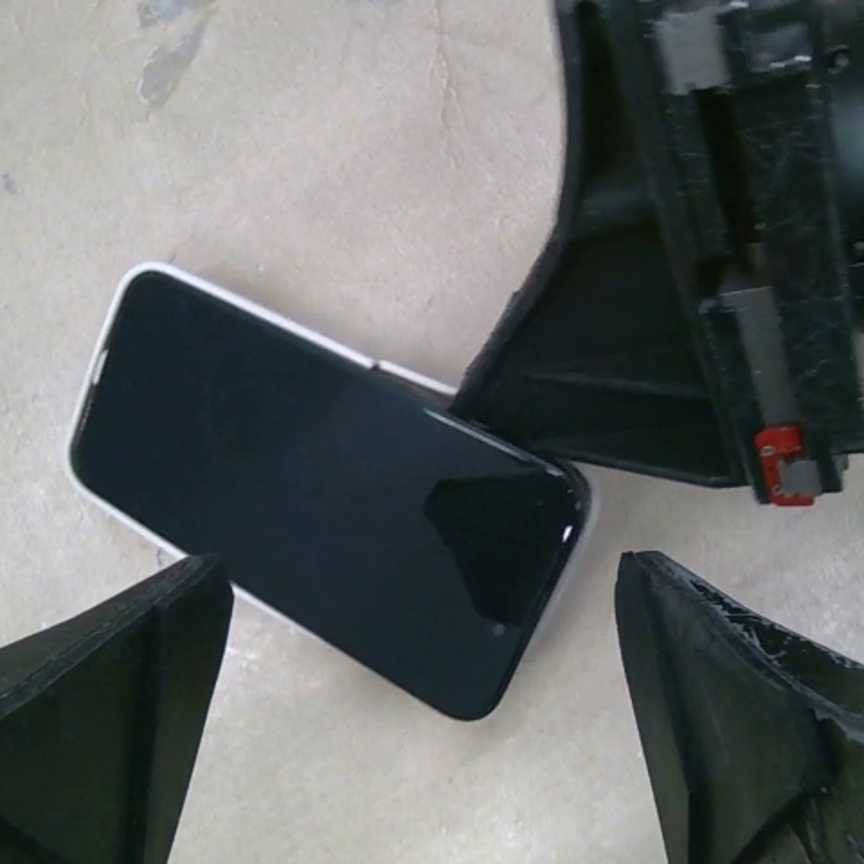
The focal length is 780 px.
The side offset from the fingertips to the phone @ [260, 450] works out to forty-eight millimetres left.
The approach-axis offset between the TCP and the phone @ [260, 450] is fifty-eight millimetres.
